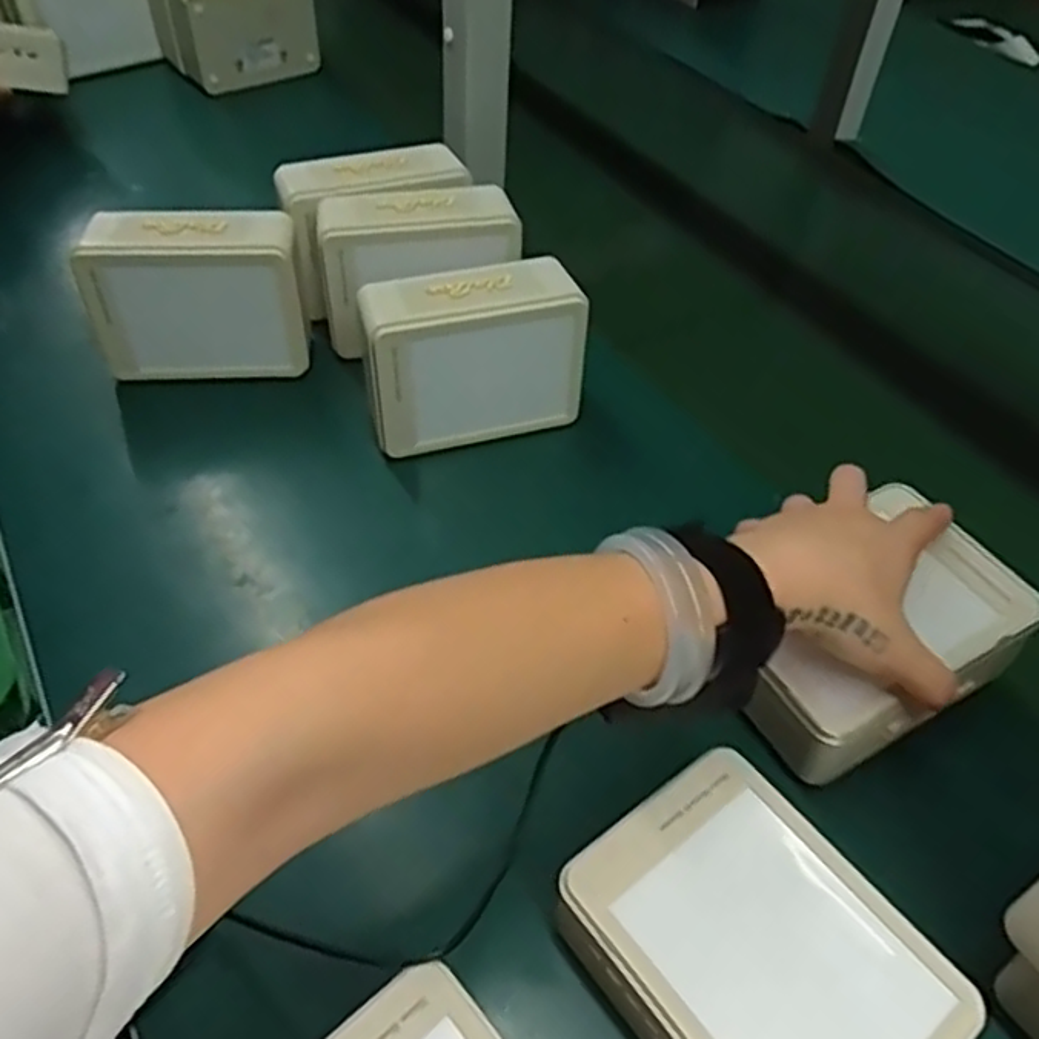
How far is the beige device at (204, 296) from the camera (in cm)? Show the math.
Edge pixels: (79, 292), (300, 292)
Physical size ≈ 15.4 cm
Size in pixels = 300 − 79 = 221 px
Focal length ≈ 880 px
Distance from the camera = focal length × physical size / size in pixels = 880 × 15.4 / 221 = 61.3 cm
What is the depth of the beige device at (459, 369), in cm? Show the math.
Edge pixels: (365, 372), (587, 337)
Physical size ≈ 14.8 cm
Size in pixels = √((587 − 365)² + (372 − 337)²) = 225 px
Distance from the camera = focal length × physical size / size in pixels = 880 × 14.8 / 225 = 57.9 cm
